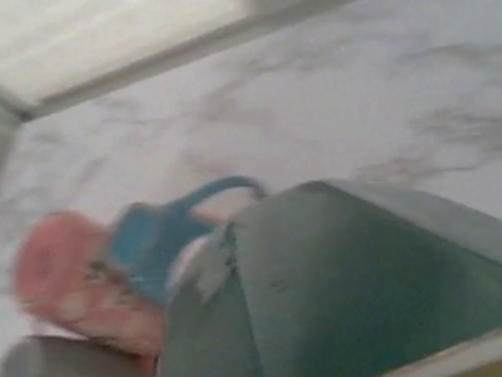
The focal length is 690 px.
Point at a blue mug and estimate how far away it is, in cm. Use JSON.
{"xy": [145, 241], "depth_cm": 45.5}
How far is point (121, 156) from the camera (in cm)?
72.7
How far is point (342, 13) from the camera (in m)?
0.569
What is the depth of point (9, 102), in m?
0.971
